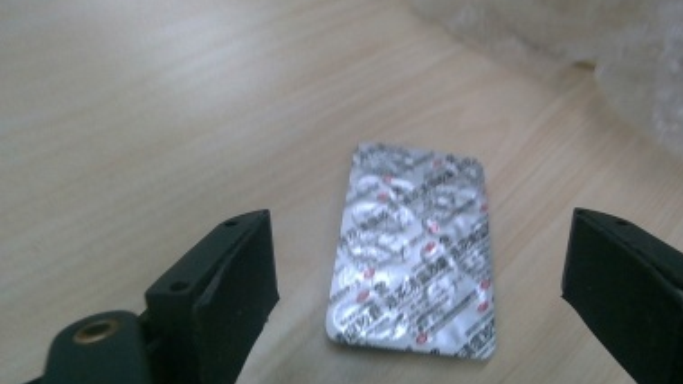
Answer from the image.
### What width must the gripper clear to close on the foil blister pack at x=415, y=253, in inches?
2.3in

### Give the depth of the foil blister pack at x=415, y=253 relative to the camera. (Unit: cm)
14.6cm

